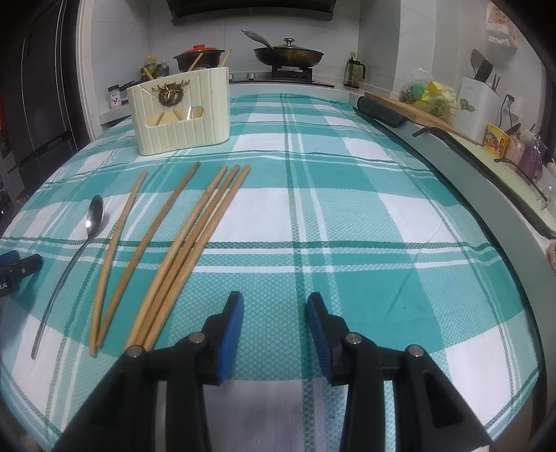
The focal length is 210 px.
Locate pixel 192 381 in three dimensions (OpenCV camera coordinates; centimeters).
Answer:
(-2.5, 4.4, 5.2)

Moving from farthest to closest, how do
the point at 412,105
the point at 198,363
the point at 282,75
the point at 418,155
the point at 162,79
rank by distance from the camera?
the point at 282,75 > the point at 412,105 > the point at 418,155 > the point at 162,79 > the point at 198,363

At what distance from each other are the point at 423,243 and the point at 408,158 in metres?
0.232

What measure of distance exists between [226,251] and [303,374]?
0.315 ft

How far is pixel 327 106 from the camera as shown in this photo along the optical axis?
551mm

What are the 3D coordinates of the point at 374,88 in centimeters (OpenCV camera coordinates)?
(47.0, -71.4, 73.5)

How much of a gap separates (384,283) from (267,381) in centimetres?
9.8

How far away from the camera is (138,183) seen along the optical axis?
8.44 inches

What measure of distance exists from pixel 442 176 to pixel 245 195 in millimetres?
327

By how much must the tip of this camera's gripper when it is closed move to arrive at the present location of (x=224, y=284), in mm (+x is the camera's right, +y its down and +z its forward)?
(-32, -9, 2)

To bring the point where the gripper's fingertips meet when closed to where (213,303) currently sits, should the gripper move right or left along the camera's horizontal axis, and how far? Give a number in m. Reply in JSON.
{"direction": "left", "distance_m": 0.037}

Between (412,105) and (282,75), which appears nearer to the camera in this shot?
(412,105)

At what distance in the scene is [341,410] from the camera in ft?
0.252

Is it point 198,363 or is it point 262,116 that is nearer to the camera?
point 198,363

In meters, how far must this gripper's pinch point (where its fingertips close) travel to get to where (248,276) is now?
0.023

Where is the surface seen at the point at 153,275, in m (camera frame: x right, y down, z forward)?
(-0.085, 0.024, 0.131)

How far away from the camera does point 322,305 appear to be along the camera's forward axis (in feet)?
0.337

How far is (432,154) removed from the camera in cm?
26.2

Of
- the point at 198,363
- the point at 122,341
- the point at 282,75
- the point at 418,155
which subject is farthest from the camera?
the point at 282,75

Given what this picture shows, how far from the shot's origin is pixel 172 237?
15.8 cm

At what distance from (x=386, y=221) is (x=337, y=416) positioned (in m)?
0.163

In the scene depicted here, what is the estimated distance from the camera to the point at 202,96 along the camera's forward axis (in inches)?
9.20

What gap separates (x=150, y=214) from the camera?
0.584 feet

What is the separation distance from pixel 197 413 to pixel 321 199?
7.45 inches

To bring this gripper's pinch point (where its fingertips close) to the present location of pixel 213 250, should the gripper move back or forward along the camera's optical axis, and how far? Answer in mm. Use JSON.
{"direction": "forward", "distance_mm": 21}

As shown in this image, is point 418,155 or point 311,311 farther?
point 418,155

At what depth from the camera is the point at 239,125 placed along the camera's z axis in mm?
366
